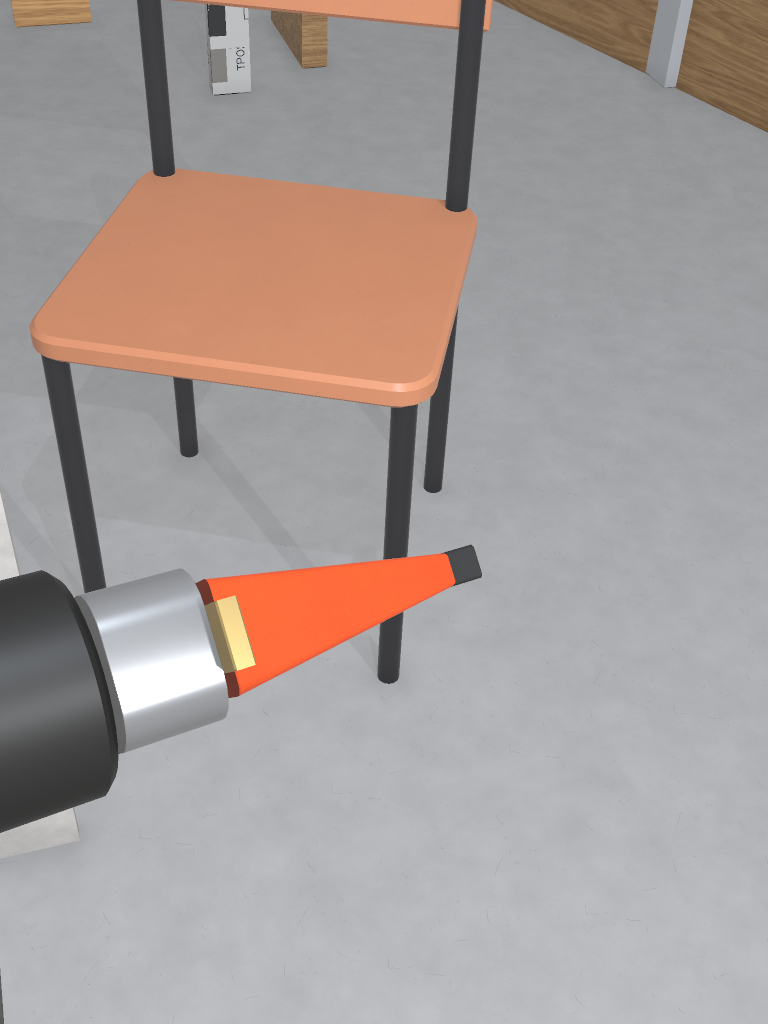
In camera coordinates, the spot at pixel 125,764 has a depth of 140 centimetres.
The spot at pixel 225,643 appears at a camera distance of 30 centimetres.
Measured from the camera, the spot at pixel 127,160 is 259 centimetres away.
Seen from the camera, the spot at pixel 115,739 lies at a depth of 30 centimetres.
